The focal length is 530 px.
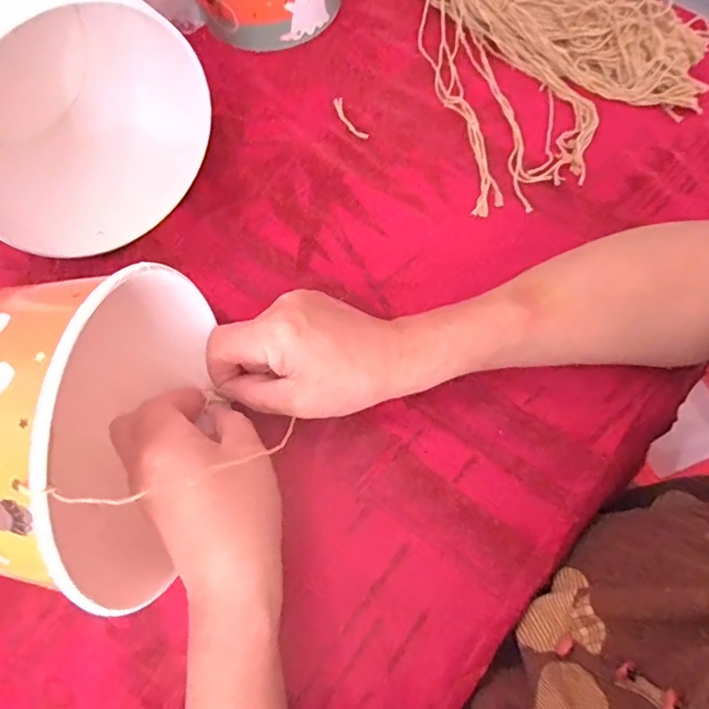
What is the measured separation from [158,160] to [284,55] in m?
0.152

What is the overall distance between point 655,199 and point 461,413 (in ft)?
0.726

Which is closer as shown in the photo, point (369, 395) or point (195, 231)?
point (369, 395)

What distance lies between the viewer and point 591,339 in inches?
12.26

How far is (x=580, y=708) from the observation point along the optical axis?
24.4cm

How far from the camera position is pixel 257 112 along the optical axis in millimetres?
427

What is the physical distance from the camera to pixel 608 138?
41.3 centimetres

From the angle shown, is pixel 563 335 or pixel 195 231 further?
pixel 195 231

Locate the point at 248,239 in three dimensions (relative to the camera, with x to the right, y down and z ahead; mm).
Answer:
(-78, -85, 392)

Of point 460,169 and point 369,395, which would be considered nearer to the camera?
point 369,395

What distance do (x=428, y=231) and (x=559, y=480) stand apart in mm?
194

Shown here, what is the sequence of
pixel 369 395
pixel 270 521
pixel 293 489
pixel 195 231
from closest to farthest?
1. pixel 270 521
2. pixel 369 395
3. pixel 293 489
4. pixel 195 231

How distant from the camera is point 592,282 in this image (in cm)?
30.8

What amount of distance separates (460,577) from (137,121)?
393 millimetres

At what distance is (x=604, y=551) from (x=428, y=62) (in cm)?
39.5

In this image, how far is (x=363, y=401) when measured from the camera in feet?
1.000

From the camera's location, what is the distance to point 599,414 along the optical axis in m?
0.341

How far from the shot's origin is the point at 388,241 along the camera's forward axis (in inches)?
15.37

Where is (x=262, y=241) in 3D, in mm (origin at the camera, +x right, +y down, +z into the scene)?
(-68, -83, 392)

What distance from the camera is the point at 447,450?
1.109ft

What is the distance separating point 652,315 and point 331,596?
0.801 feet

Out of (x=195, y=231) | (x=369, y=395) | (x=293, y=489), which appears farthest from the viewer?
(x=195, y=231)

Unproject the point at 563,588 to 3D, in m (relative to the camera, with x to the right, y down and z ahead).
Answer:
(0.119, 0.133, 0.302)
